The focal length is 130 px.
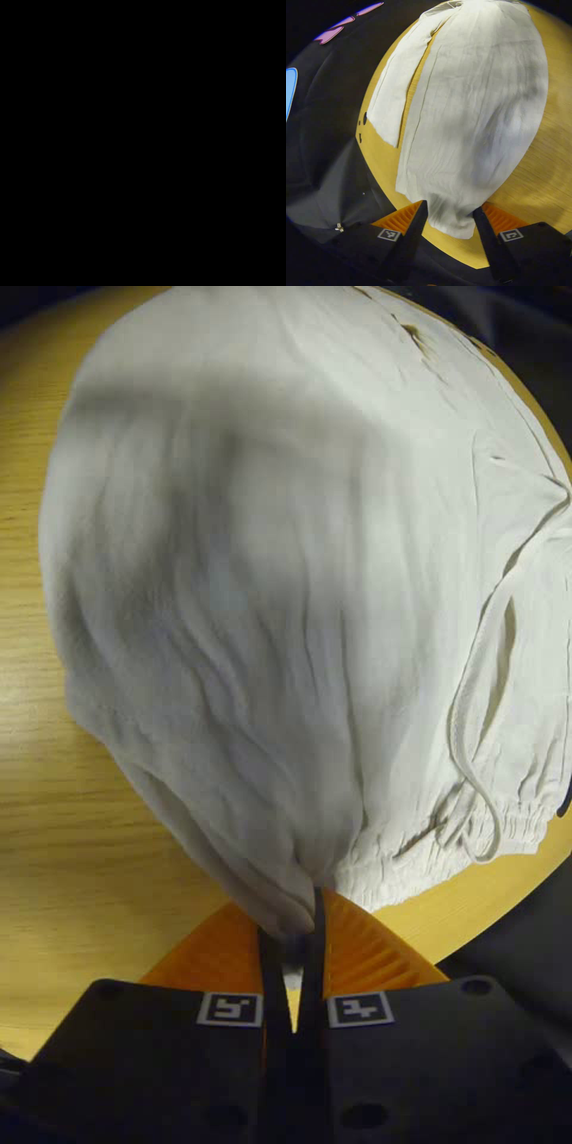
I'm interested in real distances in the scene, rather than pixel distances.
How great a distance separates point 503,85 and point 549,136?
6.7 centimetres

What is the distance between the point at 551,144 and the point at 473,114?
8.1 centimetres

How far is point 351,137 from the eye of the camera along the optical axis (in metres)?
0.565

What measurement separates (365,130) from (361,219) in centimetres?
47.6

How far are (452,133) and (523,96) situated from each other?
0.084 metres

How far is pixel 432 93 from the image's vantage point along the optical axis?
0.166 metres

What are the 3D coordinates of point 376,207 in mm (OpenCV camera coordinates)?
(-284, 360, 533)

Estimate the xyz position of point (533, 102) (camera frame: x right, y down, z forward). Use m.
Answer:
(0.083, -0.040, 0.073)

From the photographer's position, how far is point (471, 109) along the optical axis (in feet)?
0.388

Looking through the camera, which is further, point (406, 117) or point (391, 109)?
point (391, 109)

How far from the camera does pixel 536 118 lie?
0.073m

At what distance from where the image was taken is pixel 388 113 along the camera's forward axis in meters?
0.272

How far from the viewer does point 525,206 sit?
7.7 cm

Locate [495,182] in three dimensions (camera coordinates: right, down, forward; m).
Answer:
(0.060, 0.042, 0.099)

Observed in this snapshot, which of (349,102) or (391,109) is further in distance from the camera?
(349,102)

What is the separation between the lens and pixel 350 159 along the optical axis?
549mm

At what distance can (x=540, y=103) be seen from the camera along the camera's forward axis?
0.226 feet

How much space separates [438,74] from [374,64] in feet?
1.587

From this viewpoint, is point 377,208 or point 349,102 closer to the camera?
point 349,102

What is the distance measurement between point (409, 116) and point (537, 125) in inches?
6.99

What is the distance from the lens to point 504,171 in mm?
95

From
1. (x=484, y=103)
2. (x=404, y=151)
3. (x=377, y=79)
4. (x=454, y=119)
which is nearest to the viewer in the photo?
(x=484, y=103)

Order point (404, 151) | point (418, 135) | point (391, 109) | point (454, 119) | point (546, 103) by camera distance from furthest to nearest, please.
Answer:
1. point (391, 109)
2. point (404, 151)
3. point (418, 135)
4. point (454, 119)
5. point (546, 103)
